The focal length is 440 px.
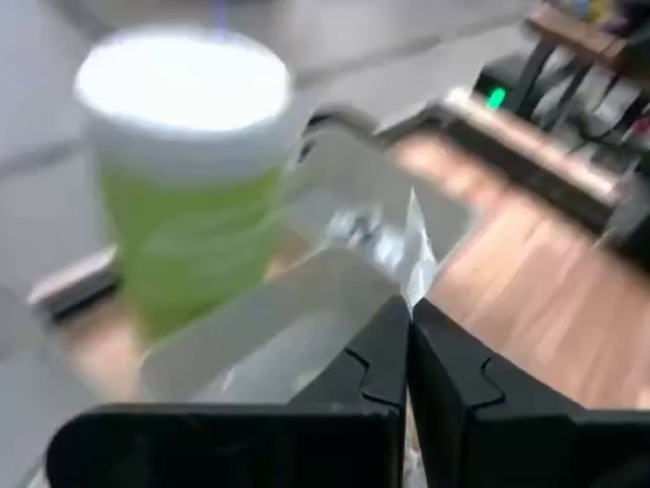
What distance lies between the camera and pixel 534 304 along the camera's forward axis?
46.7 centimetres

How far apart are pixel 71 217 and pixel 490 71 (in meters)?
1.802

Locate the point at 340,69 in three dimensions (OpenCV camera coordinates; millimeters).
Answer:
(104, -1094, 2762)

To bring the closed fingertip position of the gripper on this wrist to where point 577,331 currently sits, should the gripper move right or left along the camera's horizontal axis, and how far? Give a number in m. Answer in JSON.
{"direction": "right", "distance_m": 0.254}

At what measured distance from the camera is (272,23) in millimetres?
3050

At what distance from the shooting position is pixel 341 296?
1.290 ft

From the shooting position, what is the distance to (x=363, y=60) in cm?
294.0

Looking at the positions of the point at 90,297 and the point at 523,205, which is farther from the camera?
the point at 523,205

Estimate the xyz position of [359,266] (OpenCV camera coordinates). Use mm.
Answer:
(30, 19, 365)

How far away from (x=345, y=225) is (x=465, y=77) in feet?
9.846

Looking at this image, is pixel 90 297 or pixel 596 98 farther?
pixel 596 98

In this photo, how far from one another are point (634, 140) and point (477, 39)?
1809 mm

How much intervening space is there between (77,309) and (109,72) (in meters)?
0.218

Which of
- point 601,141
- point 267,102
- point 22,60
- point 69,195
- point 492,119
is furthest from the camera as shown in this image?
point 601,141

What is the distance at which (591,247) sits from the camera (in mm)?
558

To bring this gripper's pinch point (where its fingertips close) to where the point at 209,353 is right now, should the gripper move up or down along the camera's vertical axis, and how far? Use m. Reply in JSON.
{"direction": "down", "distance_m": 0.057}

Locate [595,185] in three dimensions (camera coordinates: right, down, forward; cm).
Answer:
(43.2, -9.4, 66.2)

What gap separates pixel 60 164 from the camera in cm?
171.6

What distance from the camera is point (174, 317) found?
301mm

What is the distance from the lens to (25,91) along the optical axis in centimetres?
198.8

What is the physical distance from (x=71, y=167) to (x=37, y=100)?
1.574 feet

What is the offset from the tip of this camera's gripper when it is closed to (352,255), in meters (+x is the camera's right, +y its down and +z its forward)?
(0.004, -0.010, 0.254)

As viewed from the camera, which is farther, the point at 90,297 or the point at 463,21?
the point at 463,21

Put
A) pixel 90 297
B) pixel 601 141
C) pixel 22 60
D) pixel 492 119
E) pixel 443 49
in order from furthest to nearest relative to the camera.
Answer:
pixel 443 49 → pixel 601 141 → pixel 22 60 → pixel 492 119 → pixel 90 297

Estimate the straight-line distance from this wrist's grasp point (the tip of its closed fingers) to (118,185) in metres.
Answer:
0.183

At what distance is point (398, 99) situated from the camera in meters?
2.640

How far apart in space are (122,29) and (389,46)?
1750 mm
